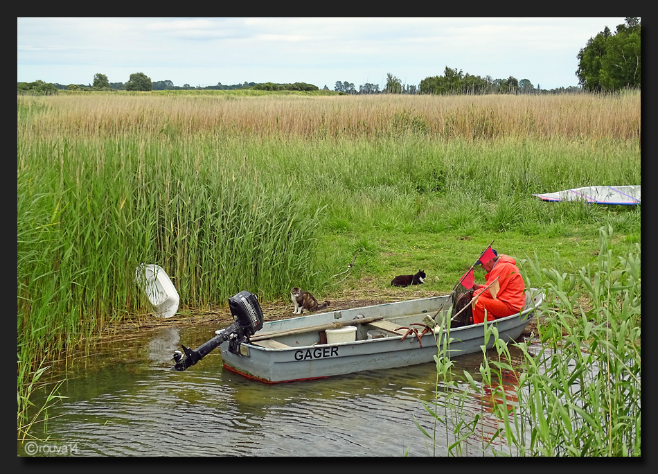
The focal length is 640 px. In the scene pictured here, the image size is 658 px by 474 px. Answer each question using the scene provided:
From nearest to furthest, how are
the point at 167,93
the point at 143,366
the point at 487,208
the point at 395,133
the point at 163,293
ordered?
the point at 143,366
the point at 163,293
the point at 487,208
the point at 395,133
the point at 167,93

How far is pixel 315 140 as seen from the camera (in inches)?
685

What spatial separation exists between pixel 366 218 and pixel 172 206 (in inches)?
180

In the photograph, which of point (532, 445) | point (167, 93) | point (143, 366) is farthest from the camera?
point (167, 93)

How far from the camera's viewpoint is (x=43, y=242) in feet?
20.6

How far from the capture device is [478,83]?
22.6 m

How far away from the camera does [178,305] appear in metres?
8.33

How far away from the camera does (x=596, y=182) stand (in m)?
13.3

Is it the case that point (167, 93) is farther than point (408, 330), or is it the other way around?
point (167, 93)

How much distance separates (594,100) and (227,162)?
1278 cm

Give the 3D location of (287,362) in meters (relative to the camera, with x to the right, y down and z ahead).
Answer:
(-0.40, 1.22, 6.24)

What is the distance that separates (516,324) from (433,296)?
4.31ft

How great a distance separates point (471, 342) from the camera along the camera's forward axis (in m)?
7.10

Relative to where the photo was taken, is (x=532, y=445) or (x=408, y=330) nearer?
(x=532, y=445)

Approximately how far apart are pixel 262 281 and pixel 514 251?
4173mm

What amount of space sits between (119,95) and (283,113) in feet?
17.8

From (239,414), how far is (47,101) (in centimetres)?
1071

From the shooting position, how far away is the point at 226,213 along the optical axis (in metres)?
8.53

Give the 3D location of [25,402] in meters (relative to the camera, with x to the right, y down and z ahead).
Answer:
(-2.47, 1.34, 5.21)

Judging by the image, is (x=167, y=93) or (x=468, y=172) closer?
(x=468, y=172)

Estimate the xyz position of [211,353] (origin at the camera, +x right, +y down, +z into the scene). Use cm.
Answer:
(-131, 129, 715)

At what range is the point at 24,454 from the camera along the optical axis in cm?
470

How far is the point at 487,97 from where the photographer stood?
1953cm
